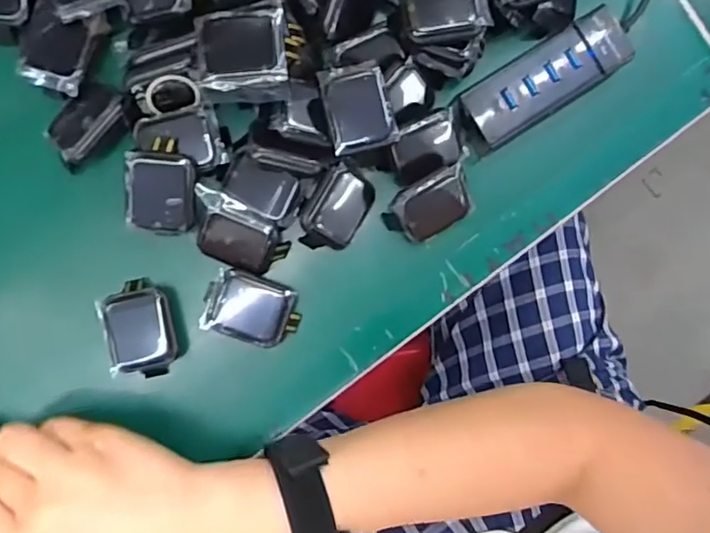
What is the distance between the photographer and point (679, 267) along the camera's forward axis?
1.210 meters

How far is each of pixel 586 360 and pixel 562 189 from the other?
0.239m

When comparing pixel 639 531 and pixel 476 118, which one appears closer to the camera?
pixel 639 531

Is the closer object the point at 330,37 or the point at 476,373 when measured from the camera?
the point at 330,37

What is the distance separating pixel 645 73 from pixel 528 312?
247mm

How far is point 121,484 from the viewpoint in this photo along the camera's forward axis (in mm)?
276

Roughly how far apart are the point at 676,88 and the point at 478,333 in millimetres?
277

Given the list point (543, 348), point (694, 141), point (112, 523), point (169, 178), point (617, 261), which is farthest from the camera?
point (617, 261)

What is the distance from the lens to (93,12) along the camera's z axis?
0.315m

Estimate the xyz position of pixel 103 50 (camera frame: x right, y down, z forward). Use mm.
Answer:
(-138, -119, 331)

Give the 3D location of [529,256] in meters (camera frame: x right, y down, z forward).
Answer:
(0.162, -0.009, 0.545)

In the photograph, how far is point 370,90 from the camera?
32.0 centimetres

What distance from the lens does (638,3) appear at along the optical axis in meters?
0.356

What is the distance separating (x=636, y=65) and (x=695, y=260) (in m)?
1.017

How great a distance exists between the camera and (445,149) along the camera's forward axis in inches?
13.89

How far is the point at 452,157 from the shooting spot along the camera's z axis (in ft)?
1.154

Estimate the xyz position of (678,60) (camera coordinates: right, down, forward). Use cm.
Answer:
(20.2, -12.8, 36.4)

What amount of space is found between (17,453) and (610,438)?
0.292m

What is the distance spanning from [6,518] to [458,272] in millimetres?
261

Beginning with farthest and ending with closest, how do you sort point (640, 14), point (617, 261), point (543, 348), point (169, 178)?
1. point (617, 261)
2. point (543, 348)
3. point (640, 14)
4. point (169, 178)

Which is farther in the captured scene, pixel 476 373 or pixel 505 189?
pixel 476 373

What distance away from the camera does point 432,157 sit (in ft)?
1.148

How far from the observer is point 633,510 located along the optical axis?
292 millimetres
